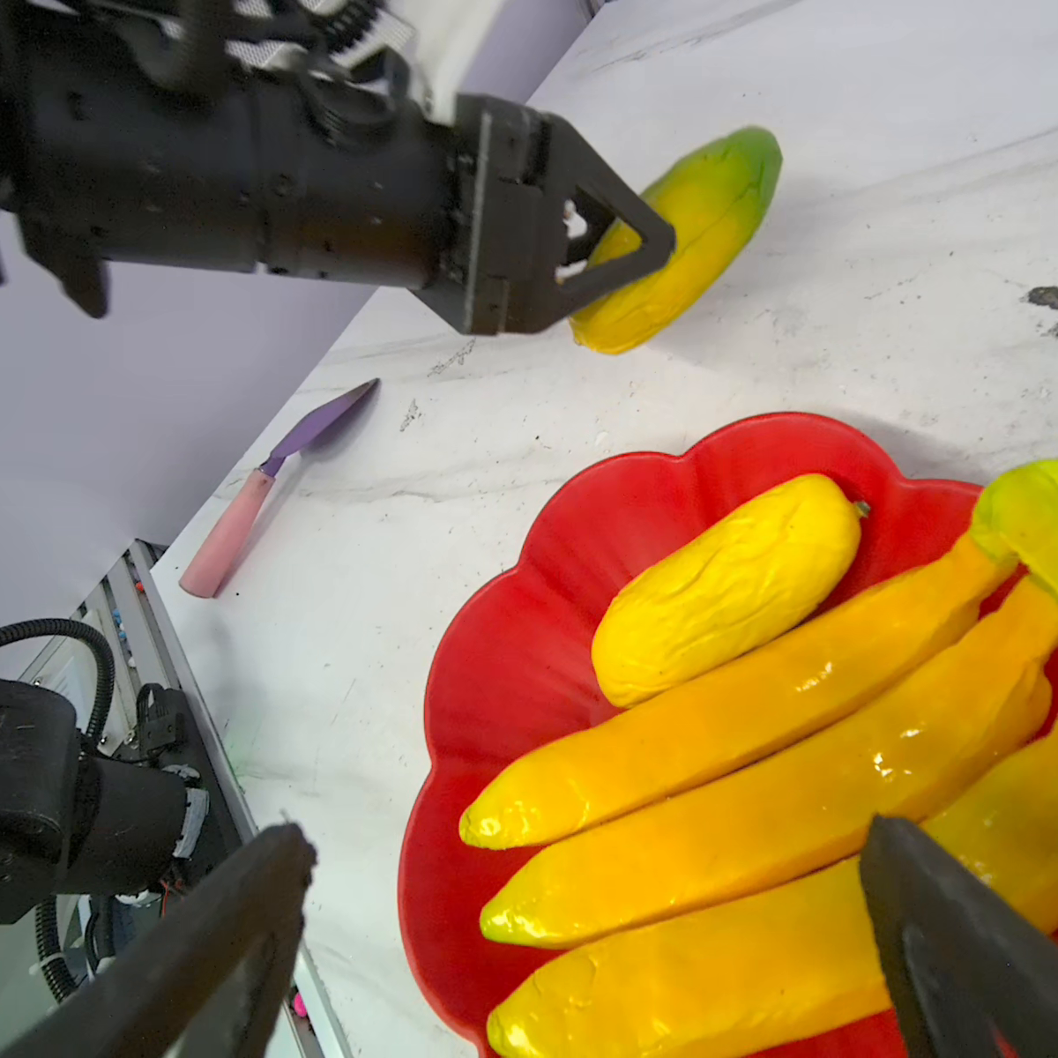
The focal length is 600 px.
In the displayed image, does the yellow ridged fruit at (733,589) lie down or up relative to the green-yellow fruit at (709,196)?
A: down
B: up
A
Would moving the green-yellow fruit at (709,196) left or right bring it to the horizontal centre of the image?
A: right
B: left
B
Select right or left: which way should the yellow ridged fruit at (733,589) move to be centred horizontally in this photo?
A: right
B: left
B
